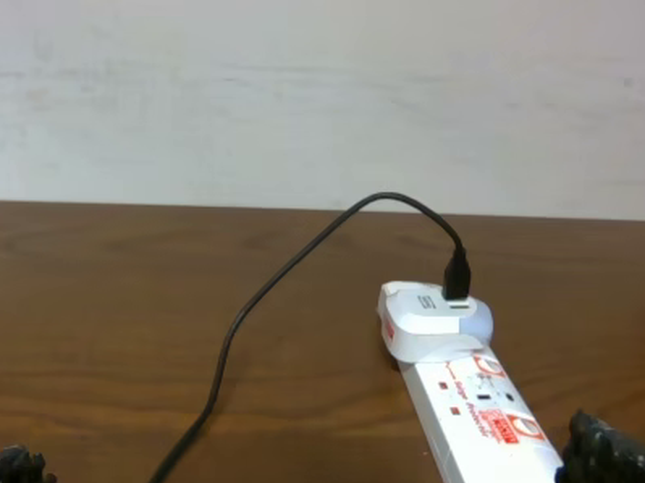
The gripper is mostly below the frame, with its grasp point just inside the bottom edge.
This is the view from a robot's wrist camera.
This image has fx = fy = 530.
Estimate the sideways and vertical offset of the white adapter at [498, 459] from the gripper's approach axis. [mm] Right by 114mm and down by 127mm.
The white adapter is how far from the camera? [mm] 277mm.
